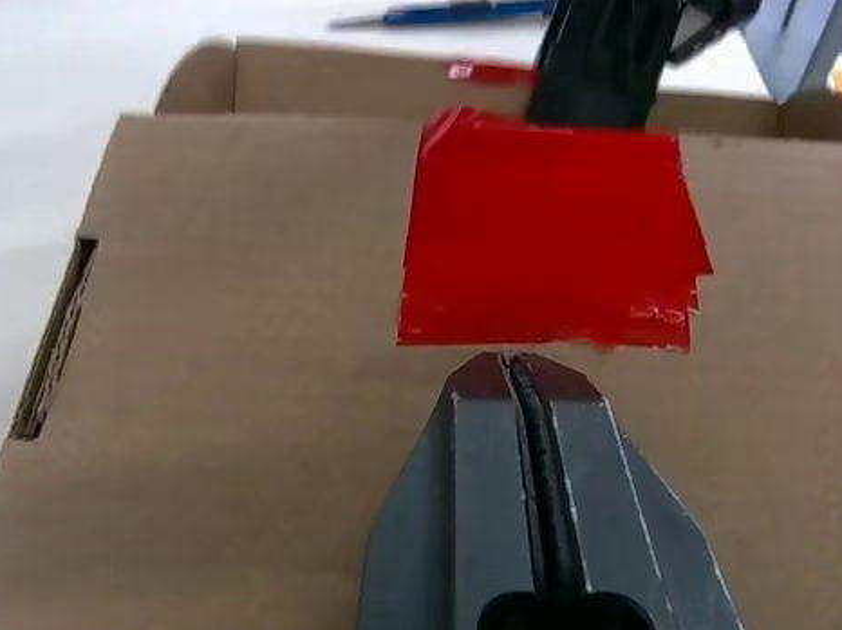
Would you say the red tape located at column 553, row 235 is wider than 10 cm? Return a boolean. false
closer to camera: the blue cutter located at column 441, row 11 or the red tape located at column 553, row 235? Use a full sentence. Of the blue cutter located at column 441, row 11 and the red tape located at column 553, row 235, the lower depth value goes to the red tape.
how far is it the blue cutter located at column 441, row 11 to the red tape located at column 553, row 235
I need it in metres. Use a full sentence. distance from the blue cutter located at column 441, row 11 to the red tape located at column 553, row 235 is roughly 0.289 m
